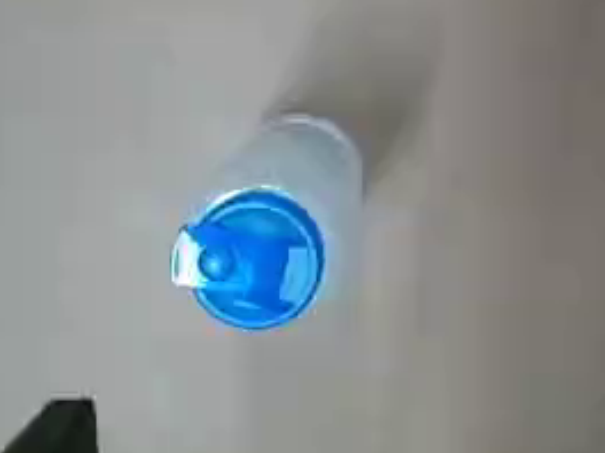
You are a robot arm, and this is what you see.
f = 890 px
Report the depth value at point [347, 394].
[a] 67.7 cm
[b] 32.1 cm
a
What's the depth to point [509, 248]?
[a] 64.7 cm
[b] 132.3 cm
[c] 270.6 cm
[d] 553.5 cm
a
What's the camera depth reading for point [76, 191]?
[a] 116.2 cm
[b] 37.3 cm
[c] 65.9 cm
c
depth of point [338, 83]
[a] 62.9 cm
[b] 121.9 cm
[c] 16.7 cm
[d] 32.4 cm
a
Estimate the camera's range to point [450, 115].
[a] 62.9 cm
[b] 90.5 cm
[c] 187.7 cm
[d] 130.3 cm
a
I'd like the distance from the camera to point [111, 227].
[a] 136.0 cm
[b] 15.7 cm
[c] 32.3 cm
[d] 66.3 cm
d
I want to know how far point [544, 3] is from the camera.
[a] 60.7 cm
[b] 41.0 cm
a
